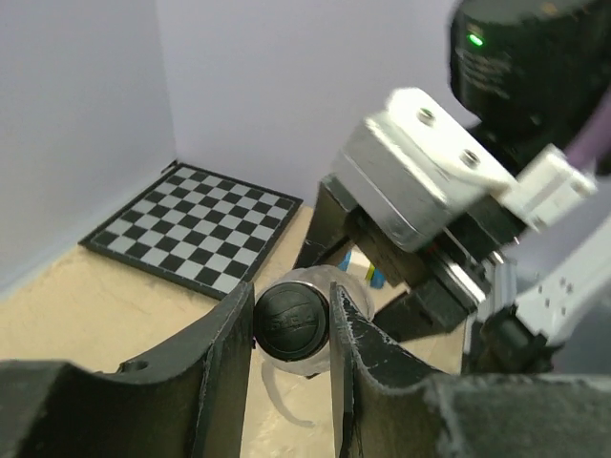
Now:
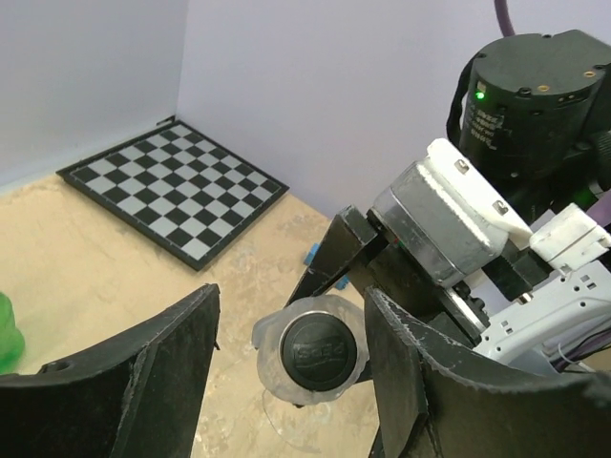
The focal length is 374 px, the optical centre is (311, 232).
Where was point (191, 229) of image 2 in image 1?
[217, 265]
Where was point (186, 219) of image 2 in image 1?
[210, 257]
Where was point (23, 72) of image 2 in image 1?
[26, 158]
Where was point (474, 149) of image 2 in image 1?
[480, 102]
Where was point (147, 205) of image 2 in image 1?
[169, 253]
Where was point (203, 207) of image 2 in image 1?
[224, 241]
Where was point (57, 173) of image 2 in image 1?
[79, 243]
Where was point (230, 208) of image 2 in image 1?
[250, 235]
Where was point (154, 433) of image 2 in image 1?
on the gripper
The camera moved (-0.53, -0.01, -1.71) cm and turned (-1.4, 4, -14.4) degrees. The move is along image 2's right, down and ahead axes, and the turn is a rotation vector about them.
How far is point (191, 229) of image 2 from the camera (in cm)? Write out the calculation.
In image 1: (217, 265)
Lens distortion: small
With the camera's turn undone = (217, 265) rotated by (1.4, -4, 14.4) degrees = (185, 228)
Disparity in x = 185 - 191 = -6 px, too small to triangulate
Depth by eye ≈ 66.1 cm
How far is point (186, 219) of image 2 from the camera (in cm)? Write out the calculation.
In image 1: (210, 257)
Lens distortion: small
With the camera's turn undone = (210, 257) rotated by (1.4, -4, 14.4) degrees = (180, 219)
Disparity in x = 180 - 186 = -6 px, too small to triangulate
Depth by eye ≈ 67.1 cm
